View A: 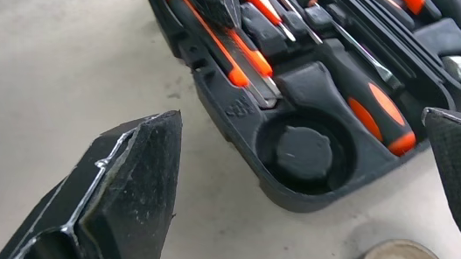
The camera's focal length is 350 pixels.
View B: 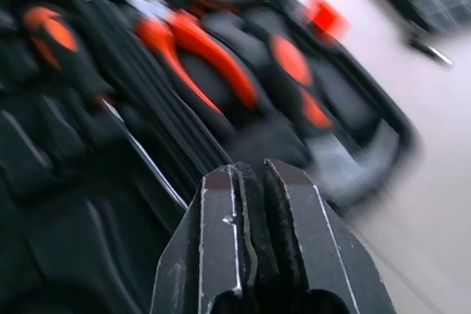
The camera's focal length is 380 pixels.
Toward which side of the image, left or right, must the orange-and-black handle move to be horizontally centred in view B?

right

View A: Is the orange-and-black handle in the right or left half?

right

